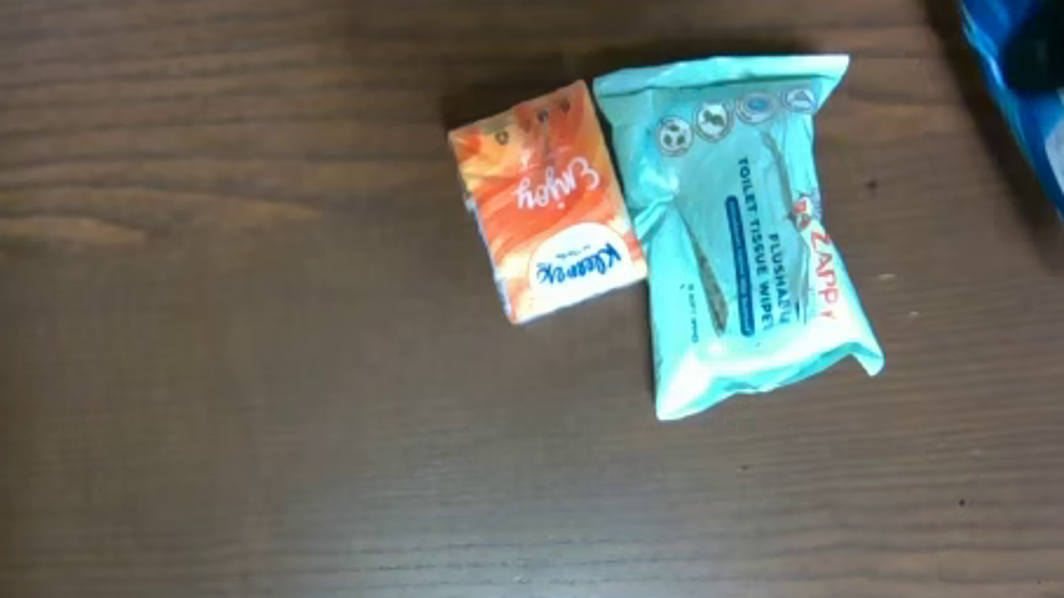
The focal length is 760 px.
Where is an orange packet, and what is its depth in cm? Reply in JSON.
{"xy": [533, 153], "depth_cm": 27.1}
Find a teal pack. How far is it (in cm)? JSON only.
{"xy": [758, 315], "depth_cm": 25.8}
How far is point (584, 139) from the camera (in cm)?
26.8
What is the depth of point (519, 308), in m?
0.275
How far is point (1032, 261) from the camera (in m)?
0.291
